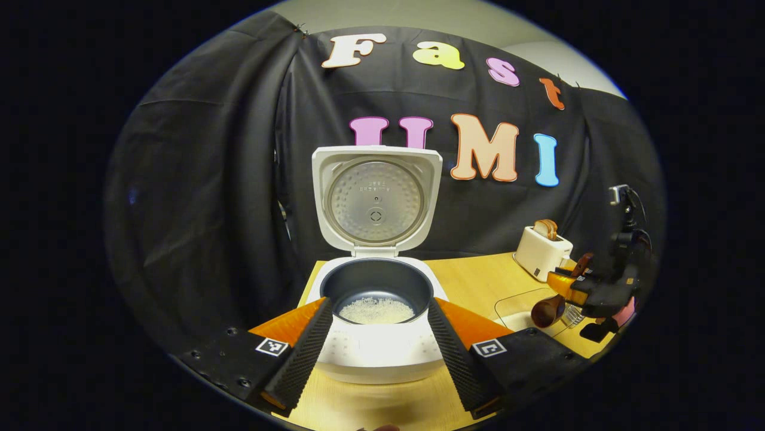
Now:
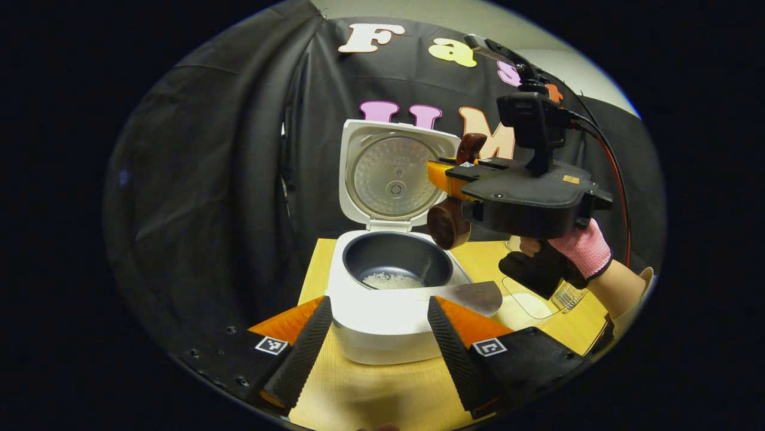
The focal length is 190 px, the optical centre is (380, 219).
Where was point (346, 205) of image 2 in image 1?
[327, 234]
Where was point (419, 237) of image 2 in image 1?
[403, 262]
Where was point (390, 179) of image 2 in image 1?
[368, 206]
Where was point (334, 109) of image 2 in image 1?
[323, 129]
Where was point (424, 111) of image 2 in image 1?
[414, 123]
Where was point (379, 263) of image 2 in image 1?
[365, 288]
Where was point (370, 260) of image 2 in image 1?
[356, 286]
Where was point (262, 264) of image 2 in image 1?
[265, 285]
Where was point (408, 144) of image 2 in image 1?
[382, 168]
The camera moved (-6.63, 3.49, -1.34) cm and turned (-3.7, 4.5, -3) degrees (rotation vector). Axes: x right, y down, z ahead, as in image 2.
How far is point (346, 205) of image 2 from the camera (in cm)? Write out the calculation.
Same point in image 1: (327, 234)
Lens distortion: small
Corrected for the turn = (327, 234) rotated by (3.7, -4.5, 3) degrees = (310, 219)
Parallax in x = 310 − 346 = -36 px
Pixels from centre = 310 − 380 = -70 px
Depth = (focal length × move right − pixels from centre × move ahead) / parallax = (190 × (-6.63) − (-70) × (-1.34)) / (-36) = (-1259.7 − 93.8) / (-36) = -1353.5 / (-36) = 37.6 cm
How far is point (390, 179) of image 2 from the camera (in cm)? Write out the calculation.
Same point in image 1: (368, 206)
Lens distortion: small
Corrected for the turn = (368, 206) rotated by (3.7, -4.5, 3) degrees = (354, 192)
Parallax in x = 354 − 390 = -36 px
Pixels from centre = 354 − 380 = -26 px
Depth = (focal length × move right − pixels from centre × move ahead) / parallax = (190 × (-6.63) − (-26) × (-1.34)) / (-36) = (-1259.7 − 34.84) / (-36) = -1294.54 / (-36) = 36.0 cm
